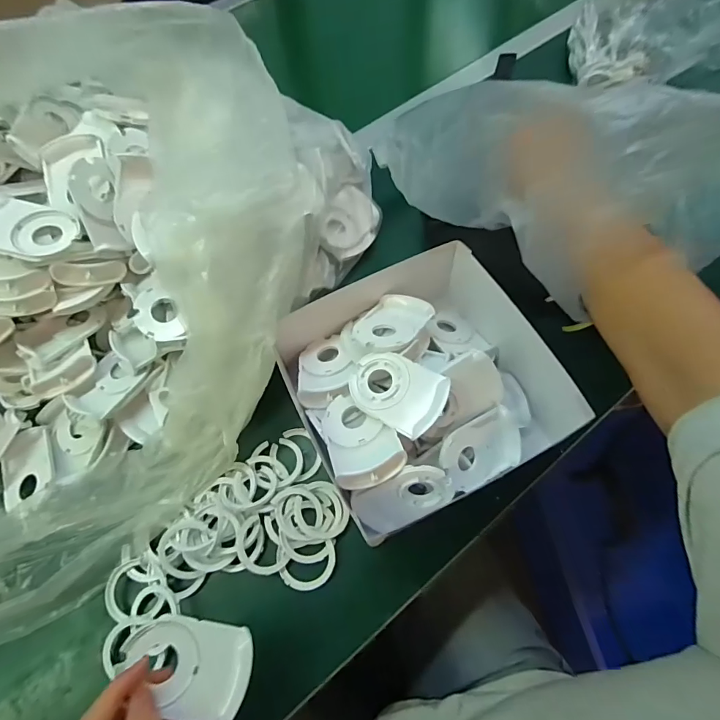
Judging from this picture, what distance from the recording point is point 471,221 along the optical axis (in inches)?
18.20

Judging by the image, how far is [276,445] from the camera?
425 mm

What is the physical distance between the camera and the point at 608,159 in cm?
28.5

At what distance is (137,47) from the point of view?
17.26 inches

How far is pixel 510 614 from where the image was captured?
0.503m

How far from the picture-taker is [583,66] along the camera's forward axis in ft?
2.043

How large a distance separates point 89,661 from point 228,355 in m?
0.273

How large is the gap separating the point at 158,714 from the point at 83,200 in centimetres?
39.1

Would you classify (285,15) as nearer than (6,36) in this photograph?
No

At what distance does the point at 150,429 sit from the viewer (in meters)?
0.418

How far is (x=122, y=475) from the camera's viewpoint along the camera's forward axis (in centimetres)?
40.8

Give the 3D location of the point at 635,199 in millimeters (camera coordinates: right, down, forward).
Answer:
(180, -105, 283)

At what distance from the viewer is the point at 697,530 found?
240 mm

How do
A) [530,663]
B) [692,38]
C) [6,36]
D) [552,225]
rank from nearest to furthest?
1. [552,225]
2. [6,36]
3. [530,663]
4. [692,38]

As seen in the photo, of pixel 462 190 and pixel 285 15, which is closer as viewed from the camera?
pixel 462 190

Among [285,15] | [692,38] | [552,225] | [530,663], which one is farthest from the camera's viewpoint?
[285,15]

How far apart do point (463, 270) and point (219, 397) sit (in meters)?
0.259

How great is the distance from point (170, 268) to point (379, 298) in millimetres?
195

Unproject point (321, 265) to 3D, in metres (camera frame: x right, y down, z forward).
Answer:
(-0.044, -0.110, 0.500)

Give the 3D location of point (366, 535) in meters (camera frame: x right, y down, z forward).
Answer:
(0.006, 0.149, 0.366)

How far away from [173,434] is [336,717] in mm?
379

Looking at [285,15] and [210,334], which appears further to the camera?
[285,15]
